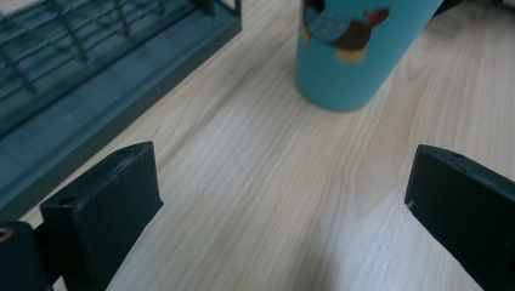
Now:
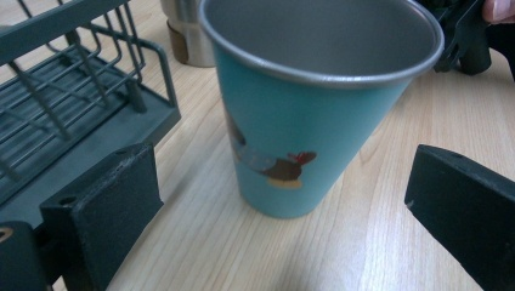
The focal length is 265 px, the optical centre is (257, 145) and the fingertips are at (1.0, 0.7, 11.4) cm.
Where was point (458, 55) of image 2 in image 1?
out of view
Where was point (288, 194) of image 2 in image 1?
[349, 71]
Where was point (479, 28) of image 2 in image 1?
out of view
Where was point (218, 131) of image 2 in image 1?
[277, 40]
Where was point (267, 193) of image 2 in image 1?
[329, 74]
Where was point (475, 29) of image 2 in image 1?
out of view
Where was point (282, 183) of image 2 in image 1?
[348, 55]
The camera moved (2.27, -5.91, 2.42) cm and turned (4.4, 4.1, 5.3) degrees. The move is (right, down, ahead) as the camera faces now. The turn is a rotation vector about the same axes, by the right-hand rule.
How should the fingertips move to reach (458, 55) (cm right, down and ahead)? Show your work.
Match in image 1: out of view, so can't triangulate
Depth: about 20.1 cm
Right of the camera: about 15.4 cm
Down from the camera: about -7.0 cm
From the fingertips = (right, down, depth) - fingertips = (15.4, -7.0, 20.1) - (1.0, 0.7, 11.4) = (14.4, -7.7, 8.7) cm
Is that point where the fingertips would close? no
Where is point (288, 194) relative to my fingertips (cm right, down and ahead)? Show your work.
Match in image 1: (349, 71)
Lens distortion: small
With the camera's turn undone = (349, 71) rotated by (-4.4, -4.1, -5.3) degrees = (321, 87)
Shift in y = 87 - 194 = -107 px
Pixels from centre = 87 - 145 = -58 px
Depth = (focal length * move down - pixels from centre * move ahead) / shift = (265 * (-5.91) - (-58) * 2.42) / (-107) = (-1566.15 - (-140.36)) / (-107) = -1425.79 / (-107) = 13.3 cm
Right of the camera = (x - centre x) * depth / focal length = (288 - 257) * 13.3 / 265 = 1.6 cm
Down from the camera = (y - centre y) * depth / focal length = (194 - 145) * 13.3 / 265 = 2.5 cm
From the fingertips = (right, down, depth) - fingertips = (1.6, 2.5, 13.3) - (1.0, 0.7, 11.4) = (0.6, 1.8, 1.9) cm
Is that point where the fingertips would close? no
